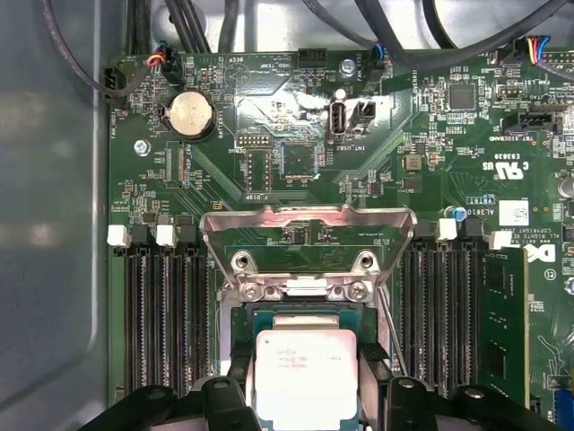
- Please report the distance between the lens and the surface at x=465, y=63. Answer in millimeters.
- That's 161 mm.
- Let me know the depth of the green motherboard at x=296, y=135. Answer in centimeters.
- The depth is 16.3 cm.
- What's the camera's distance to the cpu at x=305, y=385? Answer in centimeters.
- That's 14.4 cm.
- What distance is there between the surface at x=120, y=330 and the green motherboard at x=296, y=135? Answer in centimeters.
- Best guess: 12.1 cm.
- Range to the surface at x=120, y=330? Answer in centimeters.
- Somewhere near 16.2 cm.
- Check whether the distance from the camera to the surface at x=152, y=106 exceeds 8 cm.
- yes
